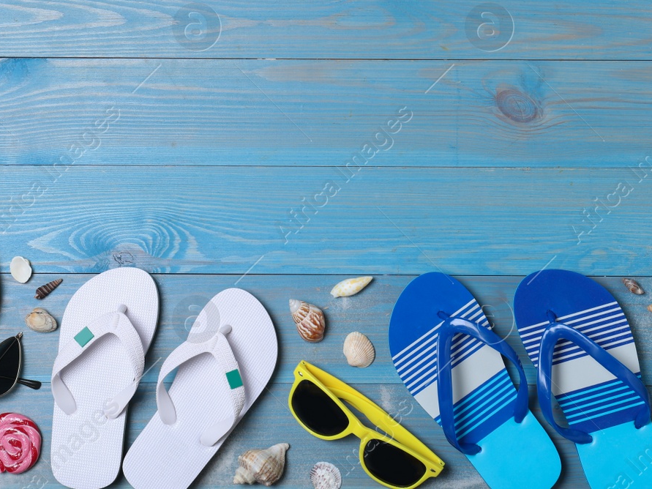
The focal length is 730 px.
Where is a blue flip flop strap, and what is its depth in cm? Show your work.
Pixel: (448, 372)
Edges: (466, 319), (473, 454)
Span in pixels = √((473 - 466)² + (454 - 319)²) = 135 px
Physical span ≈ 11.0 cm
Distance from the camera = focal length · physical span / span in pixels = 730 · 11.0 / 135 = 59.5 cm
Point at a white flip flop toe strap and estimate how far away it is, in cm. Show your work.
Pixel: (214, 387)
Edges: (205, 446), (208, 340)
Span in pixels = √((208 - 205)² + (446 - 340)²) = 106 px
Physical span ≈ 8.8 cm
Distance from the camera = focal length · physical span / span in pixels = 730 · 8.8 / 106 = 60.6 cm
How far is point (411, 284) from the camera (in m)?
0.626
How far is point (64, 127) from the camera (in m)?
0.638
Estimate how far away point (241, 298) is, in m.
0.625
